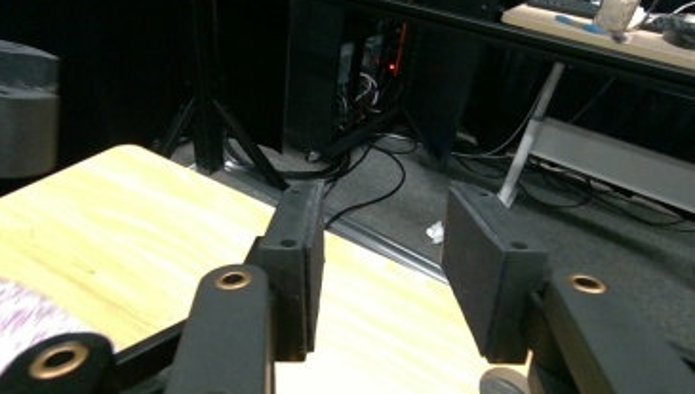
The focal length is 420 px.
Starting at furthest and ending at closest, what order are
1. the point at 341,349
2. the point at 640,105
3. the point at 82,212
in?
the point at 640,105, the point at 82,212, the point at 341,349

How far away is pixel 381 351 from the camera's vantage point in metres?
0.351

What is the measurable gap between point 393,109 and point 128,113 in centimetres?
115.7

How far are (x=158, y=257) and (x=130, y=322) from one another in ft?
0.252

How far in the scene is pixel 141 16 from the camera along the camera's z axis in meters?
1.261

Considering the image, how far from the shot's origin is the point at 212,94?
4.709 ft

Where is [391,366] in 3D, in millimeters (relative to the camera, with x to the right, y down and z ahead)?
(36, 140, 340)

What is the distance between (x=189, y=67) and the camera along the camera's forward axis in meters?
1.367

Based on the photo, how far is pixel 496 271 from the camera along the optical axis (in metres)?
0.073

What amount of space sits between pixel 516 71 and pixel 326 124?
838mm

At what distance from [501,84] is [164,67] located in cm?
134.1

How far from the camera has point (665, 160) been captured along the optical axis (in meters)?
1.304

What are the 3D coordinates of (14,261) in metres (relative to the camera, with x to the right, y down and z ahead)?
(-0.314, 0.061, 0.390)

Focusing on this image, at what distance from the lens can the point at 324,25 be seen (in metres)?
1.369

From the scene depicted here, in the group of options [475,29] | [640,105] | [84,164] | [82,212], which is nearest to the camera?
[82,212]

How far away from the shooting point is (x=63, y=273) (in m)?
0.385

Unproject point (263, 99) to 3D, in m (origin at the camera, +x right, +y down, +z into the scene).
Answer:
(-0.280, -0.326, 1.397)

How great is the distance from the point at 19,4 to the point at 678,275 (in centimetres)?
212.5

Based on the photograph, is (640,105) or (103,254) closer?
(103,254)

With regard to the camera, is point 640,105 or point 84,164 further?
point 640,105

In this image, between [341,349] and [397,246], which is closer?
[341,349]

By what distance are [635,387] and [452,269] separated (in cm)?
5.3

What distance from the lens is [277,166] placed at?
169.4cm
